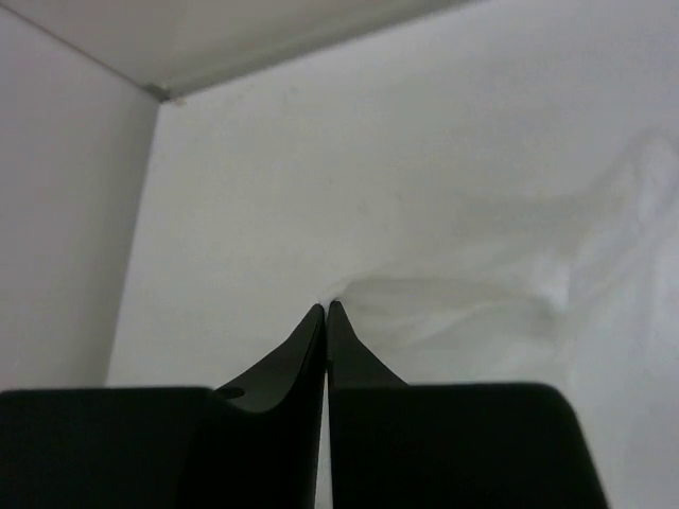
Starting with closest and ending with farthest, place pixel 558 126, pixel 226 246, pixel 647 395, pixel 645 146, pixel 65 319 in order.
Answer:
pixel 647 395 → pixel 645 146 → pixel 558 126 → pixel 226 246 → pixel 65 319

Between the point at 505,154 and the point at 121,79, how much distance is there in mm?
657

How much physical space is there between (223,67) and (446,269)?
1.514 feet

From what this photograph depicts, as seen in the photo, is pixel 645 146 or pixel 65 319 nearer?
pixel 645 146

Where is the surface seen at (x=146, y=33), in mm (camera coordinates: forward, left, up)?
(564, 266, 308)

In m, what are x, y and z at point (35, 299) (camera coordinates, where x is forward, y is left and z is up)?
(0.604, 0.448, -0.060)

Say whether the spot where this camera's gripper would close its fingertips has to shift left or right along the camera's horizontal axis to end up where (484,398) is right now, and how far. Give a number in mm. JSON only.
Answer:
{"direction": "right", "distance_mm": 16}

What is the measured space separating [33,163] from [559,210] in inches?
27.06

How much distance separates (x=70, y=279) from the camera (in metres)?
0.645

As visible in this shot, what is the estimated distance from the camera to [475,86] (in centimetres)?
40.2

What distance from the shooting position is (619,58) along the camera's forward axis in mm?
337

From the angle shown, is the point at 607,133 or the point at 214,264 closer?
the point at 607,133

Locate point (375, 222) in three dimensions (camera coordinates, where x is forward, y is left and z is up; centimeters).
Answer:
(43.3, -3.5, 3.7)

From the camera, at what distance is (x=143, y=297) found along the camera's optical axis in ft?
2.078

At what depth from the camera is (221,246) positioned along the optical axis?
21.97 inches

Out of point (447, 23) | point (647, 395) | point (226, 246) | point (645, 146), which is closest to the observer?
point (647, 395)

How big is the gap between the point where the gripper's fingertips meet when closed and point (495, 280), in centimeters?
24.8

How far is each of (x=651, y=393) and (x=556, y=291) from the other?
0.301ft

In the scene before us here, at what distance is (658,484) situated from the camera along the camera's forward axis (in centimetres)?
27.3

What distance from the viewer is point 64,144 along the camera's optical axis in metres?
0.635

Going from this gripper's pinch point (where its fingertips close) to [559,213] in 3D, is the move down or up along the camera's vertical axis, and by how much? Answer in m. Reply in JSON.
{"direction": "up", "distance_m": 0.056}

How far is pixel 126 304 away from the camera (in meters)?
0.655

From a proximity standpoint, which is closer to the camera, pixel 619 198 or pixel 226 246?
pixel 619 198

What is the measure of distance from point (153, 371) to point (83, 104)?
0.438m

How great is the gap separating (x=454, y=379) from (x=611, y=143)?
9.04 inches

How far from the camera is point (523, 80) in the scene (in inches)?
14.85

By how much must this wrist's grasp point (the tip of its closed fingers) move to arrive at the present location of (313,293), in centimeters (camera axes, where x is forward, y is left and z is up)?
(30.9, 2.5, -1.9)
